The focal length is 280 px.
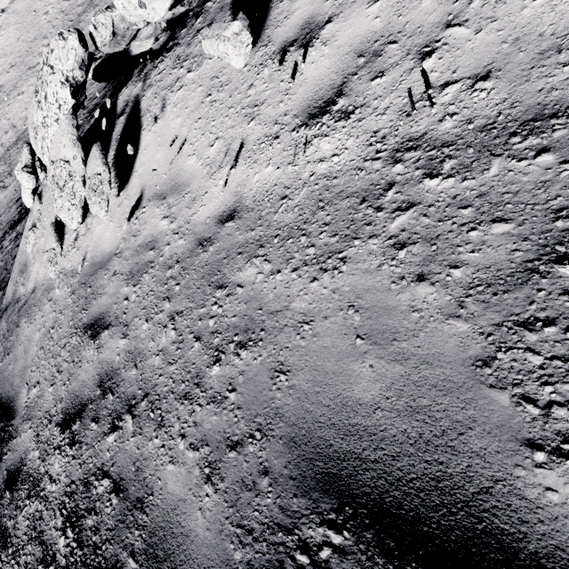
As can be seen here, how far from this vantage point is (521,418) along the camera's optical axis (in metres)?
1.22

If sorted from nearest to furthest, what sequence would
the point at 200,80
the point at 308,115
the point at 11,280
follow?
the point at 308,115, the point at 200,80, the point at 11,280

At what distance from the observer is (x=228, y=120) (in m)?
3.41

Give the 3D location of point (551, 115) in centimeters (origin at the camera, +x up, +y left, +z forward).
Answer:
(98, -155, 165)

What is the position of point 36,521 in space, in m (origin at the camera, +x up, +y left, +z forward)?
(-2.32, 2.44, 2.79)

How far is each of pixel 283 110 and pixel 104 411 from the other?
11.6 feet

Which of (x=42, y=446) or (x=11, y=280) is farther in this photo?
(x=11, y=280)

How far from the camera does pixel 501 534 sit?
1125 mm

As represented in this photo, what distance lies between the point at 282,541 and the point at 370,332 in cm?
123

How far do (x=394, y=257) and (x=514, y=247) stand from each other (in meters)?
0.60

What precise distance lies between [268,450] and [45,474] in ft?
9.41

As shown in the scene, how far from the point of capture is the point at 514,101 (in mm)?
1785

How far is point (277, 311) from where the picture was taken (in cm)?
216

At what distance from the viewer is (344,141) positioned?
242 centimetres

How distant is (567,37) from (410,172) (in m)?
1.10

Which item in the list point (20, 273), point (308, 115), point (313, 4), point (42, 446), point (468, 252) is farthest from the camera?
point (20, 273)

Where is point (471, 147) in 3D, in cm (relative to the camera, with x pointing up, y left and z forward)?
(89, -121, 184)

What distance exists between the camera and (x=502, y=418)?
1256 mm

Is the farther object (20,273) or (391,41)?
(20,273)

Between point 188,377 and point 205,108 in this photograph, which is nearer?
point 188,377

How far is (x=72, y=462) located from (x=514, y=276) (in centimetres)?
393

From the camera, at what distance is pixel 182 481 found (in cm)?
202

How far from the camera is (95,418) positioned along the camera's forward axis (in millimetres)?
2859
